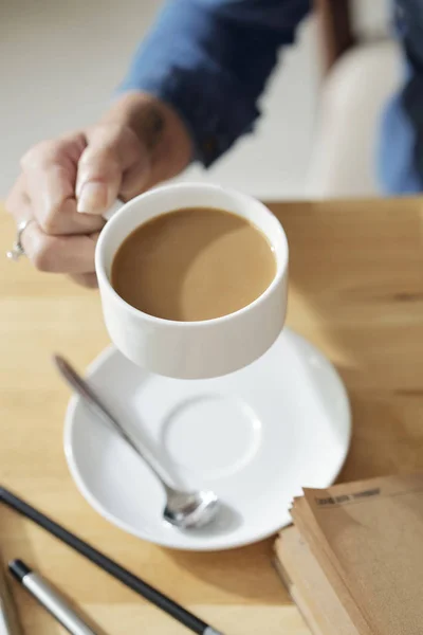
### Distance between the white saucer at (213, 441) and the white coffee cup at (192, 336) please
105mm

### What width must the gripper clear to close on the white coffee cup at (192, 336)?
82mm

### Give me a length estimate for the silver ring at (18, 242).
22mm

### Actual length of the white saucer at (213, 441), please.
140mm

